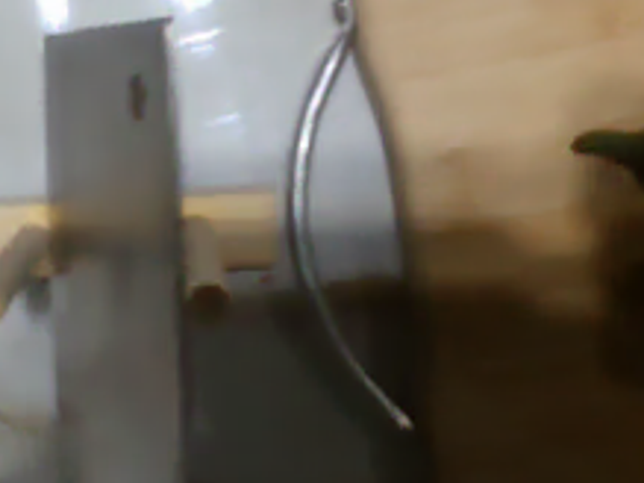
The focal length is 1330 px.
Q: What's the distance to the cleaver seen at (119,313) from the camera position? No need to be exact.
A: Around 30 cm
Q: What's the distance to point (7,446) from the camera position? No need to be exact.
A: Around 36 cm
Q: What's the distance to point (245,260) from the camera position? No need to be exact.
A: Around 35 cm
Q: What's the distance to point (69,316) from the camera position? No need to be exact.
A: Around 34 cm
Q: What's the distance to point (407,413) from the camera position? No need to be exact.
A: Around 37 cm
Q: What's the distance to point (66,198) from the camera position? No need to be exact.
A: Around 33 cm
